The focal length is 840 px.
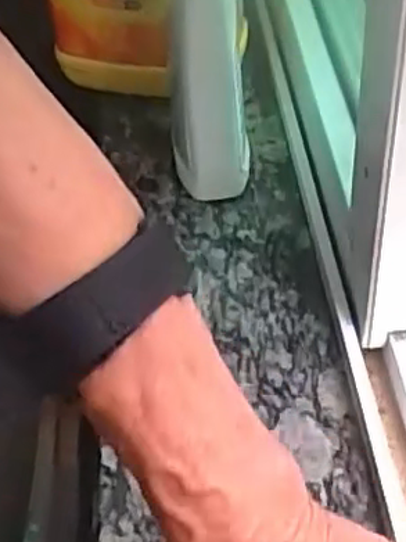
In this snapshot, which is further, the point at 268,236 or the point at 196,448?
the point at 268,236

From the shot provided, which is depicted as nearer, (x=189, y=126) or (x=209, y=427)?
(x=209, y=427)

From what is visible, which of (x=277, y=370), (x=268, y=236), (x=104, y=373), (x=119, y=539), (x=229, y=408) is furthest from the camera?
(x=268, y=236)

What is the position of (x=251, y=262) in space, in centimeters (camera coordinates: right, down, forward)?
(3.1, -0.6, 52.5)

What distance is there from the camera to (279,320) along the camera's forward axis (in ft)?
1.613

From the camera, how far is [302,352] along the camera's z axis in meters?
0.475

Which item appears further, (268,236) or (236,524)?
(268,236)

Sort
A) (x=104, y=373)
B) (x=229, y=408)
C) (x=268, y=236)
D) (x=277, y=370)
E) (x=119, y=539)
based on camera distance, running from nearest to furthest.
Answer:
(x=104, y=373)
(x=229, y=408)
(x=119, y=539)
(x=277, y=370)
(x=268, y=236)

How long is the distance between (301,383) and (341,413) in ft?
0.092

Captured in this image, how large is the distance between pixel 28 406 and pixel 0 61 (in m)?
0.637

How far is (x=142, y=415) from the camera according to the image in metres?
0.257

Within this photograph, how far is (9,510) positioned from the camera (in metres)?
0.734

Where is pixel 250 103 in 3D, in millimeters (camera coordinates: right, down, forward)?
(36, -128, 628)

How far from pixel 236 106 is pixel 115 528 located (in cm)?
25.9

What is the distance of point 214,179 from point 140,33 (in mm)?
114

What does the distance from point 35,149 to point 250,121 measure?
1.326 feet

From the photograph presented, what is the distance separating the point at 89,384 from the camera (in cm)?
25.3

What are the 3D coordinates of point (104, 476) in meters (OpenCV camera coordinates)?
(-0.049, 0.103, 0.433)

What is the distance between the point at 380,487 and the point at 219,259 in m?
0.176

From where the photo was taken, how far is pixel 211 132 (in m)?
0.568

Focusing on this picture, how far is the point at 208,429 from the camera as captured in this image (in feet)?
0.890

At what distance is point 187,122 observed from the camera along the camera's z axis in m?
0.573

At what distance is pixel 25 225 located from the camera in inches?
9.38
